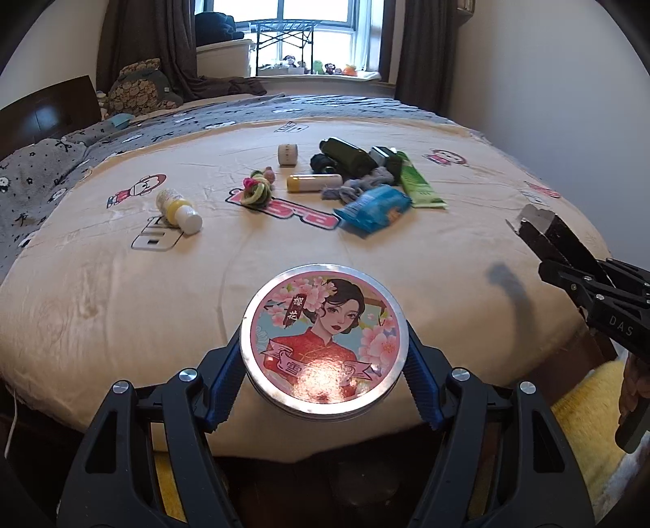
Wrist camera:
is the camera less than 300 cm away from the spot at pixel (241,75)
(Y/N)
Y

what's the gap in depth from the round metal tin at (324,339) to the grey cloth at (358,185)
Seen from the camera, the grey cloth at (358,185) lies further off than the round metal tin at (324,339) by about 17.9 cm.

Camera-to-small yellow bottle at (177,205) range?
Judging by eye, the small yellow bottle at (177,205) is 22.2 cm from the camera.

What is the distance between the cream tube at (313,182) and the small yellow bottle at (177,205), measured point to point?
Straight-line distance, the cream tube at (313,182) to the small yellow bottle at (177,205): 15.7 cm.

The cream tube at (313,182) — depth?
From where the picture was taken, the cream tube at (313,182) is about 28.5 cm away.

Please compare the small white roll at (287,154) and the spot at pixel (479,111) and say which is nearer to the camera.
Looking at the small white roll at (287,154) and the spot at pixel (479,111), the camera sits closer to the small white roll at (287,154).

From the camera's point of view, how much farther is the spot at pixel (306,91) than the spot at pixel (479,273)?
With the spot at pixel (479,273) set to zero depth, the spot at pixel (306,91) sits at 124.5 cm.

